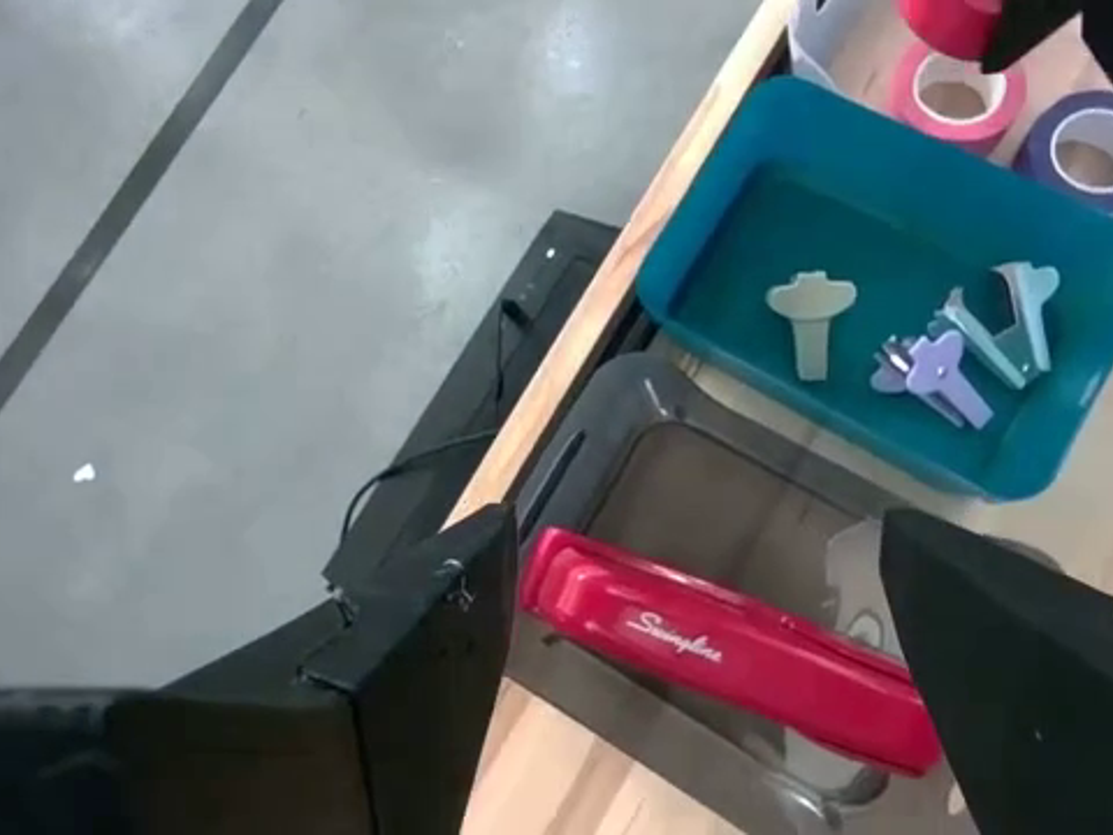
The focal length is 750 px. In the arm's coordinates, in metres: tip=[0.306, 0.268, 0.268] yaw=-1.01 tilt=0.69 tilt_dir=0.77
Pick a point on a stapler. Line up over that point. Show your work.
Stapler: pixel (724, 680)
Going straight down, the gripper lands at: (749, 625)
Error right in the picture ≈ -0.011 m
Error up in the picture ≈ -0.019 m
Picture right, in the arm's axes = (cos(yaw), sin(yaw)) = (cos(-1.01), sin(-1.01)) = (0.532, -0.847)
Picture up, in the arm's axes = (-sin(yaw), cos(yaw)) = (0.847, 0.532)
Move = error right × picture right + error up × picture up = -0.011 × (0.532, -0.847) + (-0.019) × (0.847, 0.532) = (-0.022, -0.001) m
New position = tip + move = (0.306, 0.268) + (-0.022, -0.001) = (0.284, 0.267) m
Distance to move = √((-0.022)² + (-0.001)²) = 0.022 m
Lined up already (within 0.02 m)? 0.022 ≥ 0.02, so no
